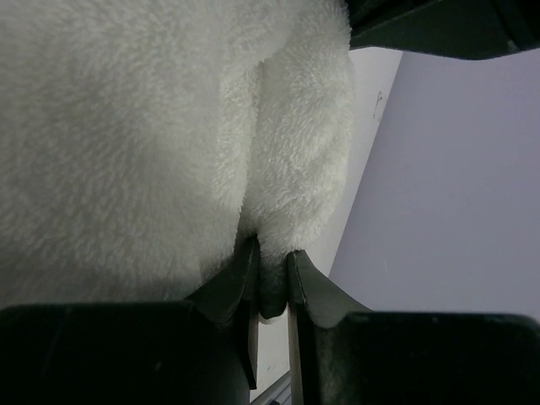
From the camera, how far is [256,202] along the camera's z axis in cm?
12.4

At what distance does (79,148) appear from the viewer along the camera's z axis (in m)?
0.058

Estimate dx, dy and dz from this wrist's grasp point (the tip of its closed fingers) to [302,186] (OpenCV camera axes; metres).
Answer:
(0.011, -0.026, -0.025)

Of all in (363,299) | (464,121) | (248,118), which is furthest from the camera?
(464,121)

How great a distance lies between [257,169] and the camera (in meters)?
0.119

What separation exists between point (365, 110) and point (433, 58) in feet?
1.074

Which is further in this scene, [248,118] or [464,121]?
[464,121]

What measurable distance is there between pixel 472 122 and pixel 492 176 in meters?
0.110

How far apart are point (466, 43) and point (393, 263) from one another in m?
0.562

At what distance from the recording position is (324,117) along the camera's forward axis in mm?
119

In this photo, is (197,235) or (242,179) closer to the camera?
(197,235)

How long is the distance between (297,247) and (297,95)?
0.185ft

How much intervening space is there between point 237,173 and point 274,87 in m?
0.032

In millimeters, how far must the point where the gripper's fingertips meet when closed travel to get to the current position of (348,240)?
510

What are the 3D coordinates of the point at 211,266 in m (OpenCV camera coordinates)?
(-0.021, 0.018, 0.104)

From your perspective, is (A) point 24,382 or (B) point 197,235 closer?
(A) point 24,382

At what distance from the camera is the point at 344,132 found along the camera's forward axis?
0.131 m

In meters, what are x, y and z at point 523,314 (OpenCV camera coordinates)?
(0.400, 0.172, 0.531)

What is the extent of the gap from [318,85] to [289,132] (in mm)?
19

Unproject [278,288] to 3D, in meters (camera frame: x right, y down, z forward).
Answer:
(0.000, 0.031, 0.128)

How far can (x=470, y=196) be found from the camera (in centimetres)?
59.3

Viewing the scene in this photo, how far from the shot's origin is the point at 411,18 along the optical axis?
9.5 cm

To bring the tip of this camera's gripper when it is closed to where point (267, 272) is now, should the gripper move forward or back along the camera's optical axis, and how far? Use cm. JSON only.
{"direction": "back", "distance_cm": 2.2}

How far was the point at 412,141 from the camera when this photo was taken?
0.644 metres

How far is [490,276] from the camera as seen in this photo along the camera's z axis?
55.6 centimetres

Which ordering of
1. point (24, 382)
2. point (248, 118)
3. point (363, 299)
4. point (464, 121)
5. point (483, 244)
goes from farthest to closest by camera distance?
1. point (464, 121)
2. point (483, 244)
3. point (248, 118)
4. point (363, 299)
5. point (24, 382)

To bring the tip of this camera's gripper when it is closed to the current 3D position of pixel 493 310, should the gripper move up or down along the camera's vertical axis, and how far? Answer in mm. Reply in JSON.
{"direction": "down", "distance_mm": 152}
